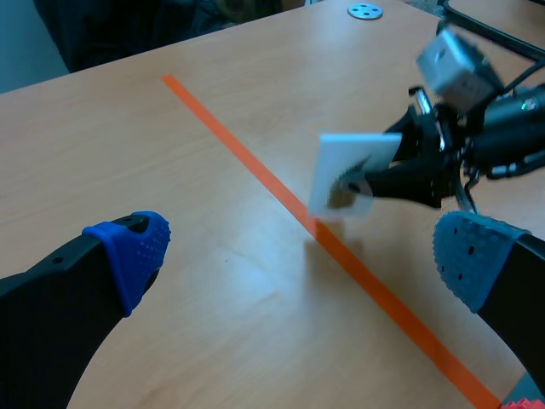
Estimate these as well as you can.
1. Determine whether the spot at <14, 379> is positioned farther from the camera than the card at <357, 153>.
No
2. Determine whether the spot at <466, 87> is positioned farther from the camera than the spot at <207, 336>.
No
3. Determine whether the spot at <474, 344> is positioned farther from the camera than the spot at <294, 42>.
No
4. Determine whether the spot at <331, 244> is positioned farther from the camera than the spot at <238, 148>.
No
5. Estimate how far the spot at <474, 344> lies from the card at <357, 153> in the physical scene. Answer in a sentence.
My estimate is 19.7 cm.
6. What's the as-the-crow-flies distance from the spot at <331, 244> to the spot at <207, 336>? Tell me briefly.
About 15.1 cm.
